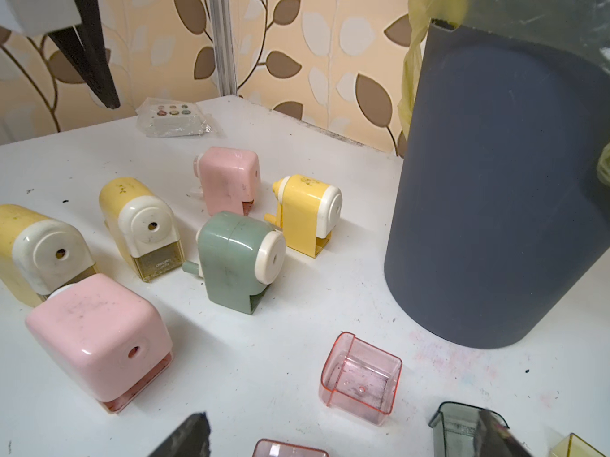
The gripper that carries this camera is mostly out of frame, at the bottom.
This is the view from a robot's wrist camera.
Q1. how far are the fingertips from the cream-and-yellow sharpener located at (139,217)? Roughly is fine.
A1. 11 inches.

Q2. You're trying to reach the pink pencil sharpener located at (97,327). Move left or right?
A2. Left.

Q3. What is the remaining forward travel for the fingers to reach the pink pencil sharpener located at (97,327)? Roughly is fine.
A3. 4 inches.

